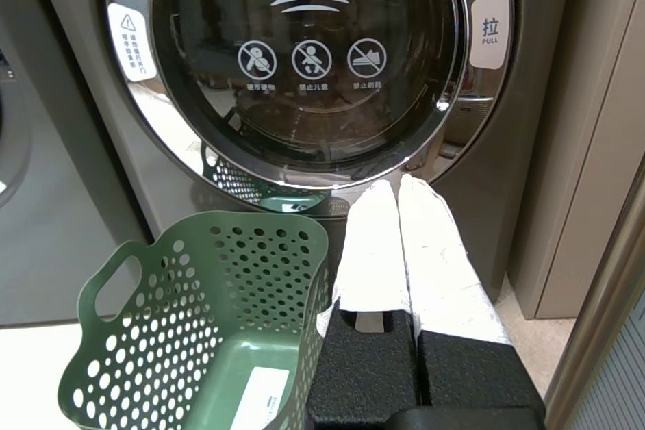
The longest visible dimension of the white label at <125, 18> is 0.094 metres.
